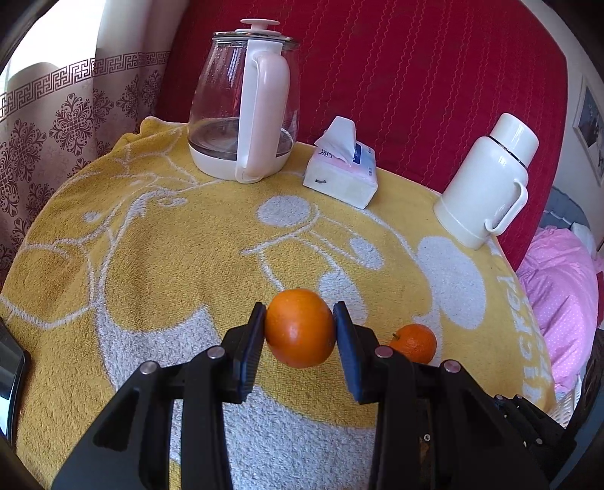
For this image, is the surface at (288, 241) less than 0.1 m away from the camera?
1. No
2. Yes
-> 1
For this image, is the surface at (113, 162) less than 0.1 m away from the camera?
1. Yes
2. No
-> 2
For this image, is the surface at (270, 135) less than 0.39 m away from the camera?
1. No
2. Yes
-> 2
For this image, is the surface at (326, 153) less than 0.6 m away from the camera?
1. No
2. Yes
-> 2
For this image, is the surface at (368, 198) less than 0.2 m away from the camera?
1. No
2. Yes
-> 1
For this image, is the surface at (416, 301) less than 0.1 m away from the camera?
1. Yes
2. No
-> 2
